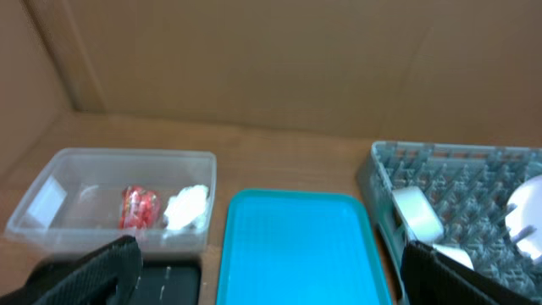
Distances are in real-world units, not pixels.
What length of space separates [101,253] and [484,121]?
0.962 meters

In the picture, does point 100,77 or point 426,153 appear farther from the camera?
point 100,77

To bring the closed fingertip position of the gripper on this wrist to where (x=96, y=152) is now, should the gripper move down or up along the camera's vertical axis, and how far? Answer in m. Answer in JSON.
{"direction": "up", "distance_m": 0.037}

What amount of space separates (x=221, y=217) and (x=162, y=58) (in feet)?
1.365

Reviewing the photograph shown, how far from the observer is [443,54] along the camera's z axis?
2.103ft

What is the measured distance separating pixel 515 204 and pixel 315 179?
1.397 ft

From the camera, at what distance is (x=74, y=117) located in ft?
2.509

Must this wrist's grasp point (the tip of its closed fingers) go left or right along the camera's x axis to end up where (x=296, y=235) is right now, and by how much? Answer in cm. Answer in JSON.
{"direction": "right", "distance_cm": 5.3}

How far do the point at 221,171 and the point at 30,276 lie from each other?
0.386 meters

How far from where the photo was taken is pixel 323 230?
1.917 feet

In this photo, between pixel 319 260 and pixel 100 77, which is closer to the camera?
pixel 319 260

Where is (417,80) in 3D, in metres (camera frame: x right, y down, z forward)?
(0.369, -0.183, 0.691)

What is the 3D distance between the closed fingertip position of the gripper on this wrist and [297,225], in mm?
508

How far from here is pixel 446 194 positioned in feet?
2.148

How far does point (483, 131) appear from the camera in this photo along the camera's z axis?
796 mm

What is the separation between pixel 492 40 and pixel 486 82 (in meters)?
0.116

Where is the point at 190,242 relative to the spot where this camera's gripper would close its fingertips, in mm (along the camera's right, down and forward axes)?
(-141, 122, 383)

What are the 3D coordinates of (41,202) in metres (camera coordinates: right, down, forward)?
(-0.418, 0.090, 0.493)

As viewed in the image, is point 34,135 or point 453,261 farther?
point 34,135

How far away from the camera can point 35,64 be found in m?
0.679

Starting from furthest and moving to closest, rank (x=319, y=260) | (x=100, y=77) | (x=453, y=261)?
1. (x=100, y=77)
2. (x=319, y=260)
3. (x=453, y=261)

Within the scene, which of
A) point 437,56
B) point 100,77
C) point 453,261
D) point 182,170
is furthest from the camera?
point 100,77

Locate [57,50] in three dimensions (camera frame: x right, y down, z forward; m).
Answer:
(-0.538, -0.258, 0.682)

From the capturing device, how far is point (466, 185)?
2.265 ft

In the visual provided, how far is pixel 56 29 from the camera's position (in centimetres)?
64.7

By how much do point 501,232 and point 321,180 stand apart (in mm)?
407

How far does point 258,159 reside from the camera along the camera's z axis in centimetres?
71.6
